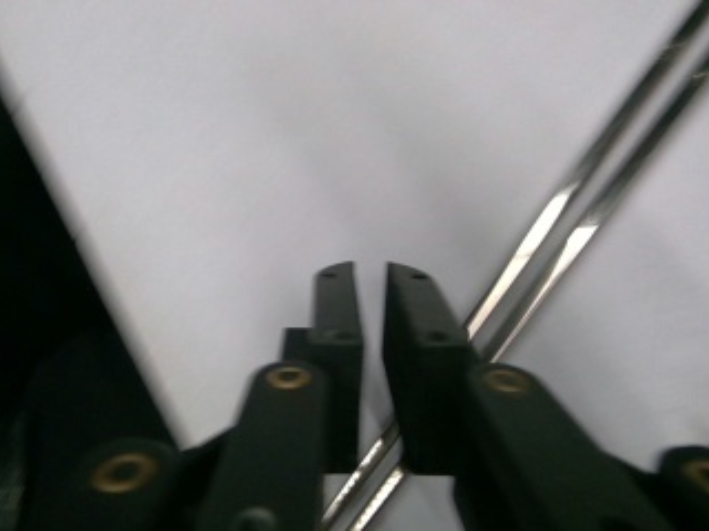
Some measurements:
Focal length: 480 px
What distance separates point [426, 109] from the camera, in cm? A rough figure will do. 15cm
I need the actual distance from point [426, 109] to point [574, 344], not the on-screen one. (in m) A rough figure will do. 0.08m
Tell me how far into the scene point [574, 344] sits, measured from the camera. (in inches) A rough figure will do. 4in
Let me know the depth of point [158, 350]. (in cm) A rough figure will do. 11cm
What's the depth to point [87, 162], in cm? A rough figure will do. 14cm
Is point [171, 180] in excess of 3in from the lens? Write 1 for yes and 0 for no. 1
